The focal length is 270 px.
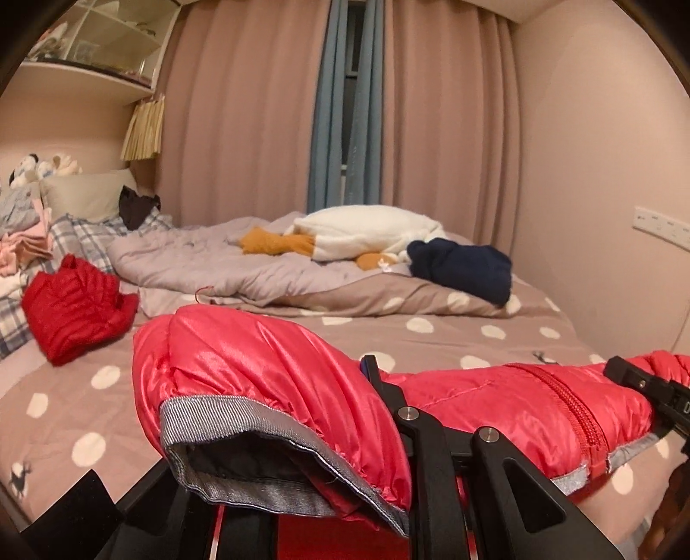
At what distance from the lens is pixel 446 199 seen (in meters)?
1.357

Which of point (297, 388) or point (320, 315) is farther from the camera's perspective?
point (320, 315)

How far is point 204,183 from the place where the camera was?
1.341 metres

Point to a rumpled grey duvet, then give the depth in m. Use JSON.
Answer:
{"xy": [207, 262], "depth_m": 0.813}

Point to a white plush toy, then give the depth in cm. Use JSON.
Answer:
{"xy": [371, 228], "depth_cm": 82.7}

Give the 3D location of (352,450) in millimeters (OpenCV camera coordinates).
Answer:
(3, 43, 67)

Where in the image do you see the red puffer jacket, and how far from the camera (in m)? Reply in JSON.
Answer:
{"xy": [276, 379], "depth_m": 0.073}

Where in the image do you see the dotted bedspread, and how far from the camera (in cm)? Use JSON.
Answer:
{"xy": [431, 327], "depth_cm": 62.3}

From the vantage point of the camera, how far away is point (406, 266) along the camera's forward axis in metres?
0.769

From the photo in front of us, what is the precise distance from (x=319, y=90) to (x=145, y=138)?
1.084 m

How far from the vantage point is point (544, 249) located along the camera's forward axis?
115.2 centimetres

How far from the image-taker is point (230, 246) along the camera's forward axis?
1.016 meters

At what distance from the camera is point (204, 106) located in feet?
3.760

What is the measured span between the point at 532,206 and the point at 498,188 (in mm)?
238

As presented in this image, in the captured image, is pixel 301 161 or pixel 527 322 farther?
pixel 301 161

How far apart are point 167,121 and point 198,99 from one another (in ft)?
0.831

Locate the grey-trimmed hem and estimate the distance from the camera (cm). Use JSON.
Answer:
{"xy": [259, 413], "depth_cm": 5.7}

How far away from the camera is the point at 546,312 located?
0.675 m

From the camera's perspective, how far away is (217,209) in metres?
1.407

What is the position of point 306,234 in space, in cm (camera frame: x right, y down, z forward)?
(-11.9, -19.9, 83.7)

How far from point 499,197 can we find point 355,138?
3.065 feet

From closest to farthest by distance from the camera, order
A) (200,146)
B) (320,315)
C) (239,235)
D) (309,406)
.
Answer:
(309,406) < (320,315) < (239,235) < (200,146)

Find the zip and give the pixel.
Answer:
(578, 409)
